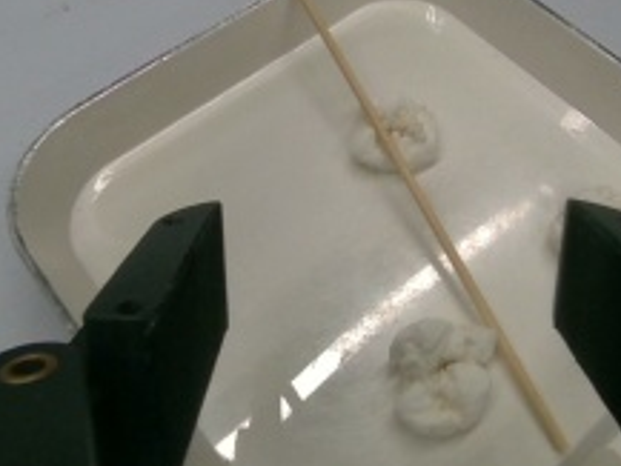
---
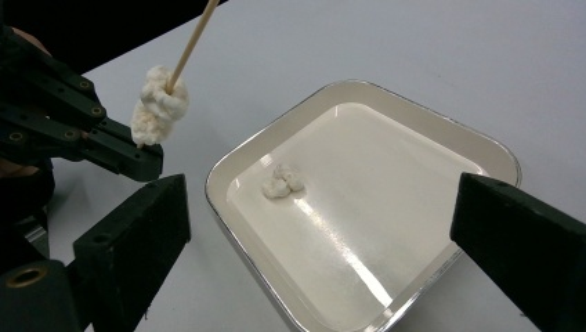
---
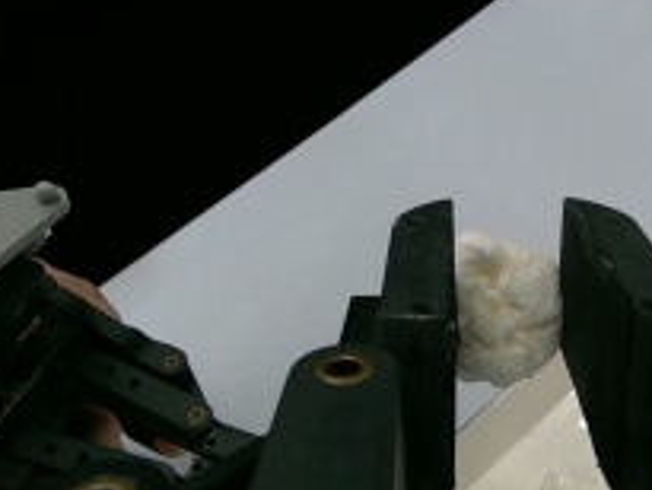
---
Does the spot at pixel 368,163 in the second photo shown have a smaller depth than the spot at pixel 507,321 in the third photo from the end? no
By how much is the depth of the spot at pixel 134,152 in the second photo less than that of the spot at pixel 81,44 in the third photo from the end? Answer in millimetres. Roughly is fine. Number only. 25
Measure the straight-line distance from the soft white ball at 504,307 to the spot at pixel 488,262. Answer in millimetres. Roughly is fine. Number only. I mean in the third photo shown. 8
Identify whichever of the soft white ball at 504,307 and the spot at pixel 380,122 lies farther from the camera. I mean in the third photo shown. spot at pixel 380,122
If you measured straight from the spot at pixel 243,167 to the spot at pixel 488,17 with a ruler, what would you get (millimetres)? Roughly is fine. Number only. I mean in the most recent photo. 730
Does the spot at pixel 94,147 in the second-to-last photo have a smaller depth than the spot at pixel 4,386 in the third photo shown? yes
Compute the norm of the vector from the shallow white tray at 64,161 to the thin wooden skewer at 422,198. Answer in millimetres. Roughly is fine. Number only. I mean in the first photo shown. 93
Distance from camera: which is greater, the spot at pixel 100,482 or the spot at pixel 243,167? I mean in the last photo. spot at pixel 243,167
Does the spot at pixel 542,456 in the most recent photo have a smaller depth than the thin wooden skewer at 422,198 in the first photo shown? no
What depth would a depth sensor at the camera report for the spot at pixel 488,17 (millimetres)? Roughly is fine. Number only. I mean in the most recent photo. 530
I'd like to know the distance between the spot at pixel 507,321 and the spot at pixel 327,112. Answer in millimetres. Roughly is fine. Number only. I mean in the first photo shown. 76
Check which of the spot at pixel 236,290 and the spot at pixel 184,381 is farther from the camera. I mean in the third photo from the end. spot at pixel 236,290
